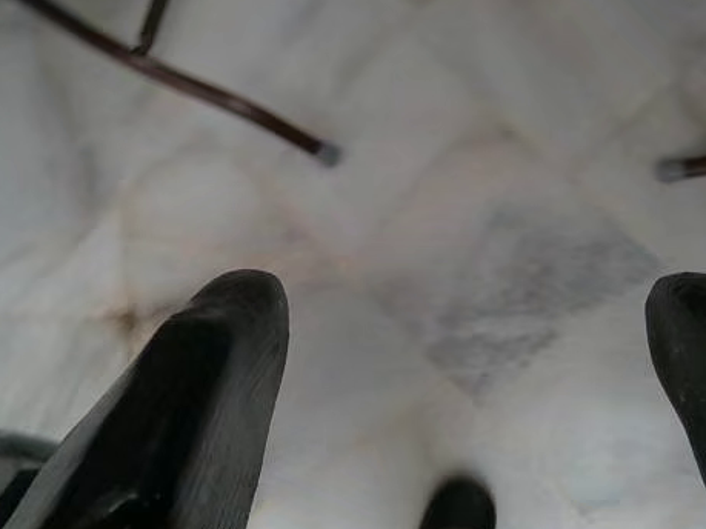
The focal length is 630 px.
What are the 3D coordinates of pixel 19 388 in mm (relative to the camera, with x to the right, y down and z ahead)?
(-403, 150, 769)

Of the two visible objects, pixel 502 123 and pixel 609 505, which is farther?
pixel 502 123

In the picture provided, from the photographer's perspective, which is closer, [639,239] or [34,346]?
[639,239]

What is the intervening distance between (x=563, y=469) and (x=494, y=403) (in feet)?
0.306

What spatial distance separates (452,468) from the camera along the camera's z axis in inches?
25.49

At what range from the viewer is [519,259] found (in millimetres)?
685

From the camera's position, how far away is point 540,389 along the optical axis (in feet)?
2.130

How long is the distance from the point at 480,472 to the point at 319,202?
1.155 ft

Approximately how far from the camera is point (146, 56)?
27.01 inches

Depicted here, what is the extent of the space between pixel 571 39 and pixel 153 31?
1.708 ft

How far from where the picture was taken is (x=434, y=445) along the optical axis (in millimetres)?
656

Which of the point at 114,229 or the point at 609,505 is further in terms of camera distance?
the point at 114,229

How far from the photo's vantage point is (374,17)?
818 mm

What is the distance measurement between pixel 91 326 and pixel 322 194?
0.323m

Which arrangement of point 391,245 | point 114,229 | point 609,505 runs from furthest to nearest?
point 114,229 → point 391,245 → point 609,505

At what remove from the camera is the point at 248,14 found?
0.836 m

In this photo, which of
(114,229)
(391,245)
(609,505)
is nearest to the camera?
(609,505)

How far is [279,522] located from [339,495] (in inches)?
2.73

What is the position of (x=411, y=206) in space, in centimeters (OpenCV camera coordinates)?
(6.9, -6.7, 72.5)

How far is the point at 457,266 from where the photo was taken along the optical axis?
69.4 cm

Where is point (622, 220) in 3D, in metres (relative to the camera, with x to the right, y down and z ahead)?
(0.301, -0.049, 0.684)

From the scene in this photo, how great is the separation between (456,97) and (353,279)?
27.0 centimetres

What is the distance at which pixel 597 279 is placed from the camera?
0.666m
